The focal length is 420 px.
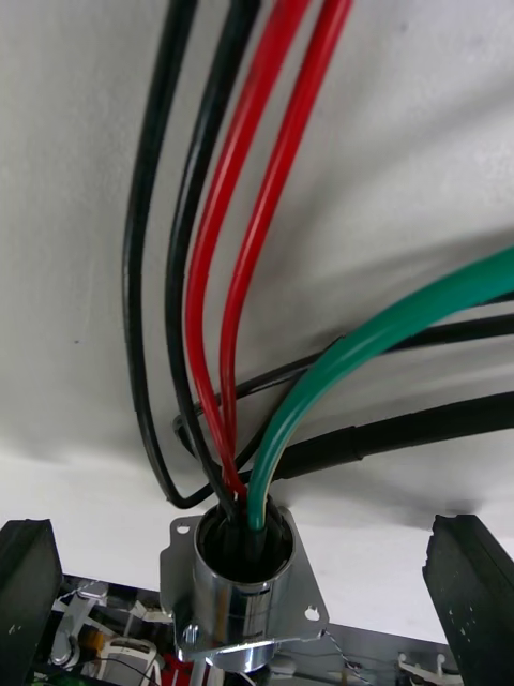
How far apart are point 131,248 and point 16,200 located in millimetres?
16

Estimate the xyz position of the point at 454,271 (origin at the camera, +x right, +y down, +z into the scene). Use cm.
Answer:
(2.0, -0.7, 4.2)

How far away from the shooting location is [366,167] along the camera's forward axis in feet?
0.133

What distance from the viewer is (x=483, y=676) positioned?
78 mm

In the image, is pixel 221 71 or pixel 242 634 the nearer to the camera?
pixel 221 71

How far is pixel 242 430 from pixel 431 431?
0.033 metres

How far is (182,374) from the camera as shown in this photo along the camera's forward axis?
2.30 inches

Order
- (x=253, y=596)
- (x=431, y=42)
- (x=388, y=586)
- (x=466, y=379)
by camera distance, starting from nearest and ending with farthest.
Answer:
1. (x=431, y=42)
2. (x=466, y=379)
3. (x=253, y=596)
4. (x=388, y=586)

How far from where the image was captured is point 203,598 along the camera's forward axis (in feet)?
0.282

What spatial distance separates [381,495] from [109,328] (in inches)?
2.50

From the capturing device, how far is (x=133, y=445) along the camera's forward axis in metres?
0.091

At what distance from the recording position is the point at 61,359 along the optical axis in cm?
7.2

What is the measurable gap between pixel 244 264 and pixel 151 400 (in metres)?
0.040

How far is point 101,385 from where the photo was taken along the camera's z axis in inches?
2.98

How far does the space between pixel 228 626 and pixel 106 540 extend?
81mm

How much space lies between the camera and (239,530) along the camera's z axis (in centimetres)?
8.0

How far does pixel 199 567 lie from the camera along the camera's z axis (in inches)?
3.36

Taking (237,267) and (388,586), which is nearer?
(237,267)

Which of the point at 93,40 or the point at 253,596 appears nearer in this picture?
the point at 93,40

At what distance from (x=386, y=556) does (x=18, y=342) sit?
10.3 centimetres

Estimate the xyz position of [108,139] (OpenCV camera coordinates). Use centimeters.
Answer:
(-1.5, -2.1, 4.3)

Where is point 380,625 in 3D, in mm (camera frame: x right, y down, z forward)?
(52, 117, 171)

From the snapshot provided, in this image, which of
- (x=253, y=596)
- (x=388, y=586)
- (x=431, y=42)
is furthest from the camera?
(x=388, y=586)
